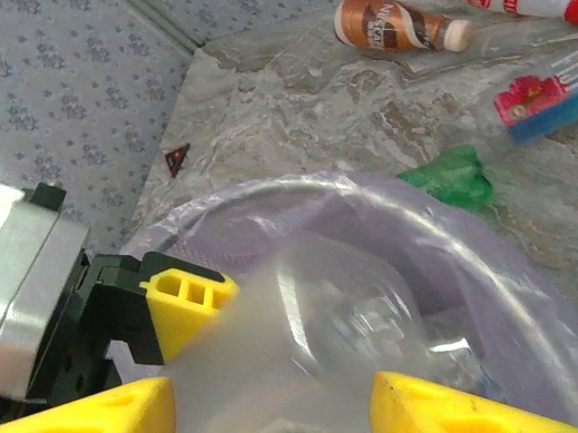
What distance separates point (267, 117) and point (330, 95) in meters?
0.11

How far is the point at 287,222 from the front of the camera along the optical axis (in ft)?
0.65

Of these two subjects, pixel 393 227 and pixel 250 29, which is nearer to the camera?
pixel 393 227

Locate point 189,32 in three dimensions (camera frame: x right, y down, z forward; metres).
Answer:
(-0.201, -0.372, 0.881)

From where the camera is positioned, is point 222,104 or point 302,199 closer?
point 302,199

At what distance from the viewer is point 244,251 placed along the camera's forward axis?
0.22 meters

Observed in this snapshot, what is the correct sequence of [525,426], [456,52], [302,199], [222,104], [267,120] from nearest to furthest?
[525,426] < [302,199] < [456,52] < [267,120] < [222,104]

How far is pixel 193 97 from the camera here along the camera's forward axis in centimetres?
82.3

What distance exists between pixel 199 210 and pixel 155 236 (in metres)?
0.03

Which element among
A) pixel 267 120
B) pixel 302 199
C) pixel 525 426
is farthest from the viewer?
pixel 267 120

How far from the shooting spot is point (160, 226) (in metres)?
0.23

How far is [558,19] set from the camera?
45.4cm

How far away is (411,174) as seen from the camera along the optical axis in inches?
16.96

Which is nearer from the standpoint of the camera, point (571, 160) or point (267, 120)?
point (571, 160)

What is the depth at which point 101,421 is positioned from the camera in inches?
2.69

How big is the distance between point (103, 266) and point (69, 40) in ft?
2.32

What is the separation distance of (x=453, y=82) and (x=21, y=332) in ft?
1.65

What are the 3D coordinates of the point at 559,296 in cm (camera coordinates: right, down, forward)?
(7.6, 2.3, 12.4)

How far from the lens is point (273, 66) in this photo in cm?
71.0

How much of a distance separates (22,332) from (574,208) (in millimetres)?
423

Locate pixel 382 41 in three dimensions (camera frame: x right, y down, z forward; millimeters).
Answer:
(112, -211, 536)

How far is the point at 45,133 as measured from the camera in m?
0.72

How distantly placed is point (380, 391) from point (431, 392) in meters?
0.01
